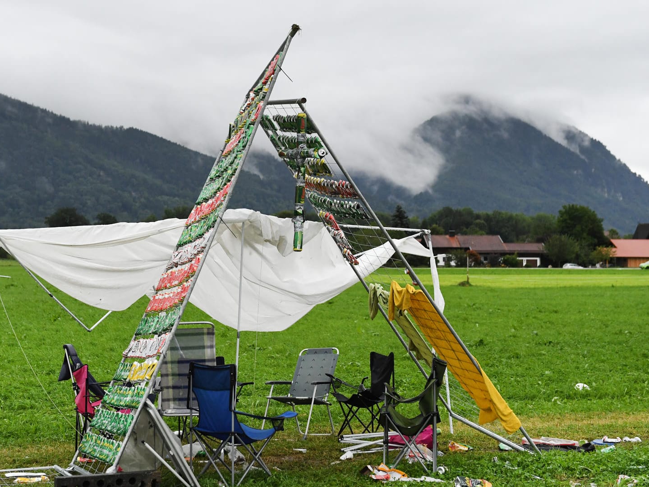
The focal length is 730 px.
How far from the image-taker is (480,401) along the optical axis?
20.9ft

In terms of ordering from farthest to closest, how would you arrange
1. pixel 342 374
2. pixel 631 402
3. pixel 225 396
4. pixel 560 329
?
pixel 560 329 → pixel 342 374 → pixel 631 402 → pixel 225 396

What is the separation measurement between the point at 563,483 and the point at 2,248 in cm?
510

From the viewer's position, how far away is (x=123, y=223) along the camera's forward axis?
7.54 m

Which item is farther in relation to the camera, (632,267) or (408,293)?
(632,267)

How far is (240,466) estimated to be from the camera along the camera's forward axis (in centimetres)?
593

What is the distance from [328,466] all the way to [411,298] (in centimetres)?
156

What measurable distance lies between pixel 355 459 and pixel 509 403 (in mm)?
3733

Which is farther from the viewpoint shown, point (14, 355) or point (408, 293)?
point (14, 355)

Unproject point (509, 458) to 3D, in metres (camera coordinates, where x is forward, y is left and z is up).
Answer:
(5.85, -1.46, -1.70)

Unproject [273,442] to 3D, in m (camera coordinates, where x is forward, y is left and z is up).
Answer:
(6.89, 0.48, -1.88)

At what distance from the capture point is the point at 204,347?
679 centimetres

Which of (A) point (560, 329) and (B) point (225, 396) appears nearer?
(B) point (225, 396)

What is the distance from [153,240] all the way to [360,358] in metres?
6.16

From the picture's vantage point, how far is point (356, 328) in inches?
656

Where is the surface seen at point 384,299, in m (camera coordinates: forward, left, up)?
(6.71, -0.55, -0.51)

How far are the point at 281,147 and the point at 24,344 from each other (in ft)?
29.2

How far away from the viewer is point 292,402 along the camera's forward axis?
7059 millimetres

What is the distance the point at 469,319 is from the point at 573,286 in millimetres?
15538

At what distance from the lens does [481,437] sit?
23.4 ft

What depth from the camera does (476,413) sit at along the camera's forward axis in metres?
8.75

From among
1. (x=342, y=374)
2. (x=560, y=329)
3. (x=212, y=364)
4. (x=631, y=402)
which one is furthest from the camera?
(x=560, y=329)

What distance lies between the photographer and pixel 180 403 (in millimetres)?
6469
